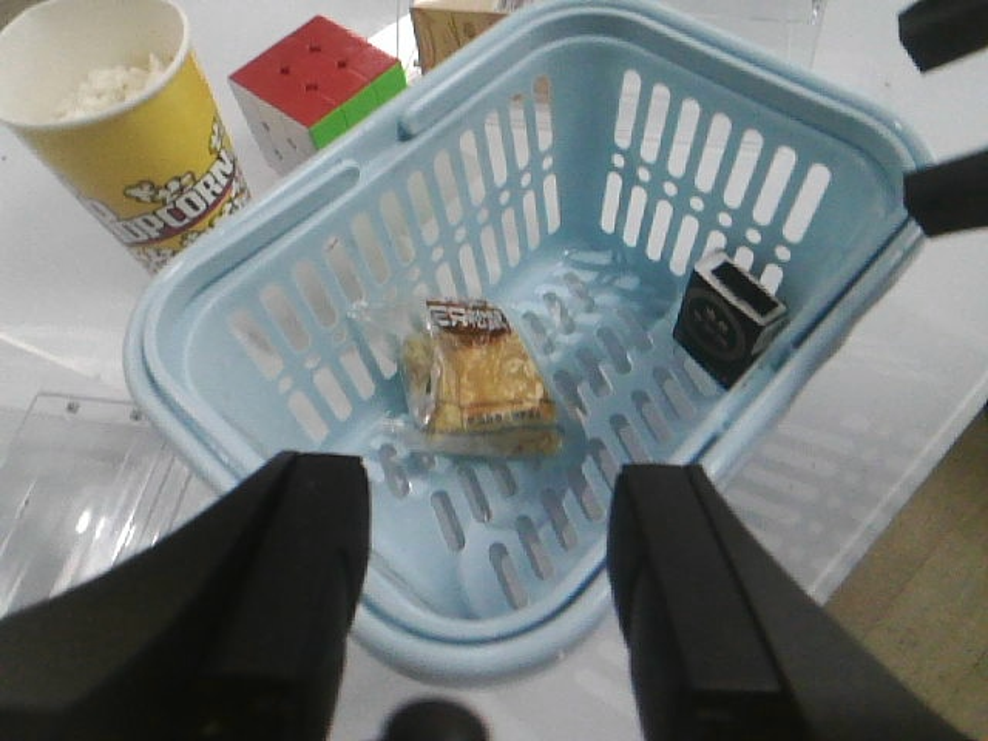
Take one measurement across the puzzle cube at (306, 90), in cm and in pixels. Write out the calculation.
True size ≈ 11.0 cm
Opposite edges: (250, 130), (371, 44)
Apparent size = sqrt((371 - 250)^2 + (130 - 44)^2) = 148 px
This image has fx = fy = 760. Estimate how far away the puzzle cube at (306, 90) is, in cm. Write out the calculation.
Depth = focal length * true size / apparent size = 760 * 11.0 / 148 = 56.5 cm
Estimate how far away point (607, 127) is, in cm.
45.3
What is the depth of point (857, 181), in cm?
35.5
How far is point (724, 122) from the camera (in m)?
0.404
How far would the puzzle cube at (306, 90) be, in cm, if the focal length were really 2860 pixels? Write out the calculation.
Depth = focal length * true size / apparent size = 2860 * 11.0 / 148 = 212.6 cm
